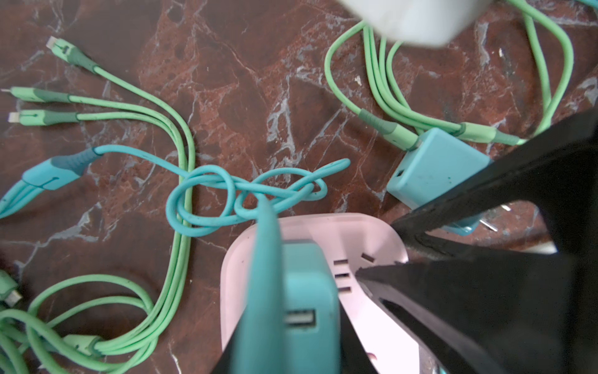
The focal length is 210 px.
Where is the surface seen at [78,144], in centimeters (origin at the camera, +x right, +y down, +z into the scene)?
(-14.6, -2.6, 13.9)

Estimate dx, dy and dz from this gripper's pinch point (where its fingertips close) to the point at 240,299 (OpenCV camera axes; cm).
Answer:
(-2.6, 0.0, 0.6)

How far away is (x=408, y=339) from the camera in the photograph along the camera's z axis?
6.6cm

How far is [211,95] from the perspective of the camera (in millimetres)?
142

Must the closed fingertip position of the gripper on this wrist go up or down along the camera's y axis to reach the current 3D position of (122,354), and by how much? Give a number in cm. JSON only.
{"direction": "down", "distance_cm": 4.7}

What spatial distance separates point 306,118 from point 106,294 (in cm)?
16.8

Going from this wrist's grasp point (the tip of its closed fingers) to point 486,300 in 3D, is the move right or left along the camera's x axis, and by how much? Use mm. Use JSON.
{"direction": "right", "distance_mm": 37}

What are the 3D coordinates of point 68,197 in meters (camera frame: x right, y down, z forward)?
(-0.151, 0.007, 0.137)

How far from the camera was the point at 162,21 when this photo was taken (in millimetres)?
145

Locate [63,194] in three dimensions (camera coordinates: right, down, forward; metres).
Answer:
(-0.154, 0.005, 0.137)

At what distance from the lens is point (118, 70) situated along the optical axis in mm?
143

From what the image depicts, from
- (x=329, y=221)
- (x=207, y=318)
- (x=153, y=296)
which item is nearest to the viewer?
(x=207, y=318)

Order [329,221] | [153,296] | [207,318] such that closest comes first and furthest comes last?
[207,318] → [329,221] → [153,296]

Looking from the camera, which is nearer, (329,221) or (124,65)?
(329,221)

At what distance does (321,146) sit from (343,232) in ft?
0.191

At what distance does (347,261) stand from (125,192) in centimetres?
14.6

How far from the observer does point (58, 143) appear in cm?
13.9

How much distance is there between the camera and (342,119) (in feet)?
0.468

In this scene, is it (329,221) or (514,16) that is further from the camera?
(514,16)

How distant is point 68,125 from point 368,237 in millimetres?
203

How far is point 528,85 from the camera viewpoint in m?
0.145

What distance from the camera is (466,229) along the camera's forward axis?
0.365 feet

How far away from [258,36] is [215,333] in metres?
0.164

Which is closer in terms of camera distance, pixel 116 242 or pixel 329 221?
pixel 329 221

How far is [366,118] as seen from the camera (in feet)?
0.424

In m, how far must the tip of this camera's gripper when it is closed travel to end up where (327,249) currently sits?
0.029

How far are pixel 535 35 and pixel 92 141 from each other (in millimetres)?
309
